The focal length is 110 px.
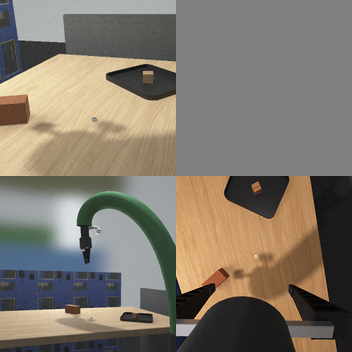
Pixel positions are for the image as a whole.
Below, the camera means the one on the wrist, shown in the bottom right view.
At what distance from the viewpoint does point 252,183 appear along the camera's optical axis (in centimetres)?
39.0

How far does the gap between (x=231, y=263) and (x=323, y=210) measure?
21.76 inches

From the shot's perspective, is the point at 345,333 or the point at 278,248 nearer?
the point at 345,333

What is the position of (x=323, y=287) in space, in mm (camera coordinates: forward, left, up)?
(449, -233, -91)

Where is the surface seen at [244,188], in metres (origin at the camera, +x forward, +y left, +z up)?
(0.391, 0.070, 0.265)

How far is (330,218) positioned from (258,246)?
4.245 ft

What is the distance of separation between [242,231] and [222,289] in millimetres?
237

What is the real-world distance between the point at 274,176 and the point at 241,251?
0.285 m

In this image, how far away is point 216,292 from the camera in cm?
43.7

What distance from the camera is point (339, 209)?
132.6 cm

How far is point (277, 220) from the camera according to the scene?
16.22 inches

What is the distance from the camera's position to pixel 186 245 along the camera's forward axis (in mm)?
411

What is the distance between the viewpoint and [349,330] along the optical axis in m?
1.521

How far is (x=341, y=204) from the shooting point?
51.95 inches

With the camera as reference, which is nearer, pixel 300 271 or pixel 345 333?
pixel 345 333

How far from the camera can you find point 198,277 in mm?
427
